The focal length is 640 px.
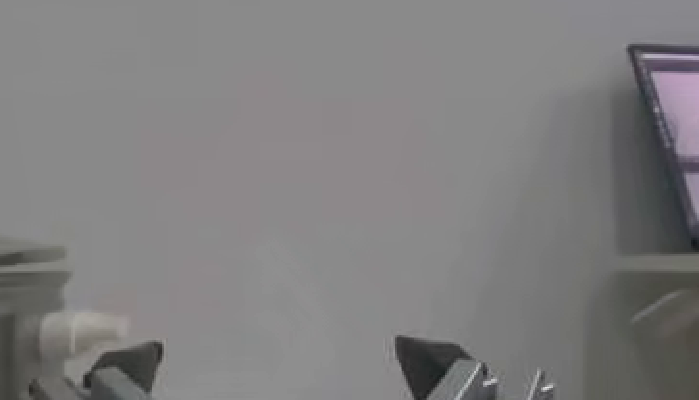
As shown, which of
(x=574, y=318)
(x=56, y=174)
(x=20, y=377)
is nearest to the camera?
(x=20, y=377)

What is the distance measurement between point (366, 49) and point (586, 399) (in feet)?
1.510

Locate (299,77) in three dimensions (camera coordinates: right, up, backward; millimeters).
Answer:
(-57, 135, -705)

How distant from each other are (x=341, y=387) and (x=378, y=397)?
0.042 m

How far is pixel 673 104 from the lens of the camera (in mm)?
750

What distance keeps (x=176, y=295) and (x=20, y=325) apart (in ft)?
1.215

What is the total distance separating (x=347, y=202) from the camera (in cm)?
70.7

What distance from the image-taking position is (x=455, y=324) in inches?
28.32

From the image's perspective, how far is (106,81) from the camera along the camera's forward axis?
656mm

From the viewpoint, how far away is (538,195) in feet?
2.478

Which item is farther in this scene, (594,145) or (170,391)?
(594,145)

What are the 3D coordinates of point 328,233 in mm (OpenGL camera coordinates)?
(-25, -37, -699)

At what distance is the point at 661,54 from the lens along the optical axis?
0.778m

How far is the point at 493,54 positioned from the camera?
761mm

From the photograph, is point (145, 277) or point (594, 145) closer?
point (145, 277)

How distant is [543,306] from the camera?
0.741m

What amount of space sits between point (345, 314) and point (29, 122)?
397 millimetres

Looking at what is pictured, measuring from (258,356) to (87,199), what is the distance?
24.9 cm

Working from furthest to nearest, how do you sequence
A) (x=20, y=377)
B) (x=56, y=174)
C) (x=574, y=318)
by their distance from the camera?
(x=574, y=318) → (x=56, y=174) → (x=20, y=377)

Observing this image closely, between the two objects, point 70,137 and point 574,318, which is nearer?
point 70,137

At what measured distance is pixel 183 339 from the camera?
2.148 feet

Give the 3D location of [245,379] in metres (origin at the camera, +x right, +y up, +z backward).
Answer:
(-0.112, -0.192, -0.666)

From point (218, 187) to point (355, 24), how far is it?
24.0cm
